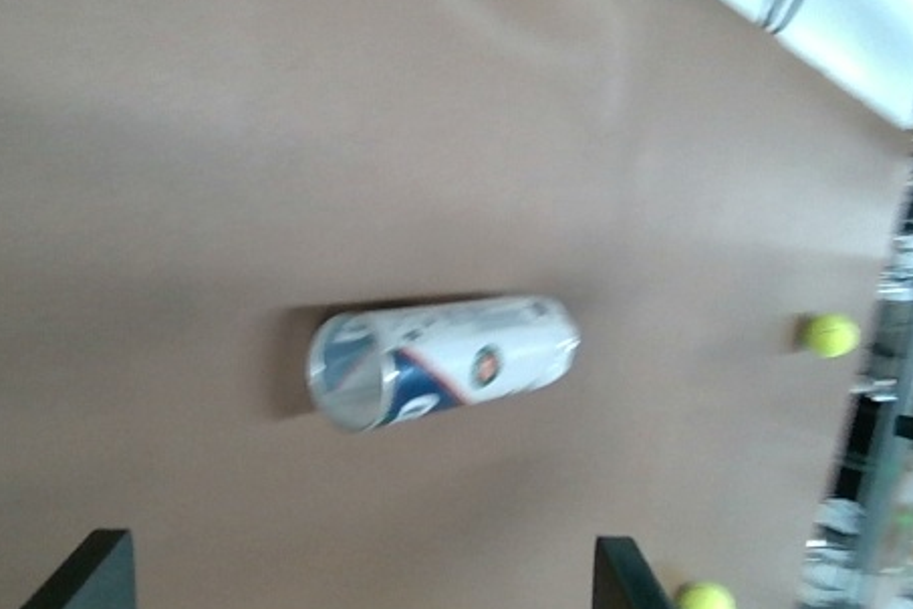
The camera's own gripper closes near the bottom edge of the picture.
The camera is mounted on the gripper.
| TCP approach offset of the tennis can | 14.1 inches |
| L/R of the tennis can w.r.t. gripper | right |
